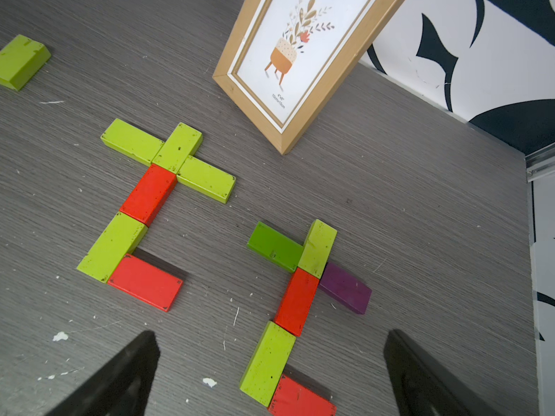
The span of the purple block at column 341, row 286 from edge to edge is 3.2 cm.
